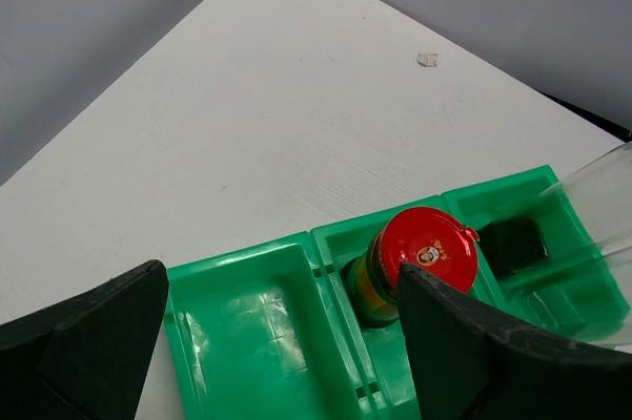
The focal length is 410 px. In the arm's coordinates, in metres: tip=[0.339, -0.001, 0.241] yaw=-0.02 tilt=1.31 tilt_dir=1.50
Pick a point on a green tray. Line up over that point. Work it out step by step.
Green tray: at (292, 387)
Going straight down, the gripper lands at: (239, 349)
Gap right in the image ≈ 0.047 m
Gap up in the image ≈ -0.030 m
Image right, in the arm's axes = (cos(yaw), sin(yaw)) = (cos(-0.02), sin(-0.02)) = (1.000, -0.020)
Image up, in the arm's axes = (-sin(yaw), cos(yaw)) = (0.020, 1.000)
Move = gap right × image right + gap up × image up = 0.047 × (1.000, -0.020) + (-0.030) × (0.020, 1.000) = (0.046, -0.031) m
Target = tip + move = (0.339, -0.001) + (0.046, -0.031) = (0.385, -0.032) m
Length of the move = √(0.046² + (-0.031)²) = 0.055 m
Lined up before the move (within 0.02 m)? 0.055 ≥ 0.02, so no
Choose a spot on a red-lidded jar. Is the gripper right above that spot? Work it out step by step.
Red-lidded jar: at (425, 236)
Going straight down, the gripper lands at: (239, 349)
Gap right in the image ≈ 0.107 m
Gap up in the image ≈ 0.056 m
Image right, in the arm's axes = (cos(yaw), sin(yaw)) = (cos(-0.02), sin(-0.02)) = (1.000, -0.020)
Image up, in the arm's axes = (-sin(yaw), cos(yaw)) = (0.020, 1.000)
Move = gap right × image right + gap up × image up = 0.107 × (1.000, -0.020) + 0.056 × (0.020, 1.000) = (0.108, 0.054) m
Target = tip + move = (0.339, -0.001) + (0.108, 0.054) = (0.447, 0.053) m
Length of the move = √(0.108² + 0.054²) = 0.121 m
Lined up (within 0.02 m)? 0.121 ≥ 0.02, so no
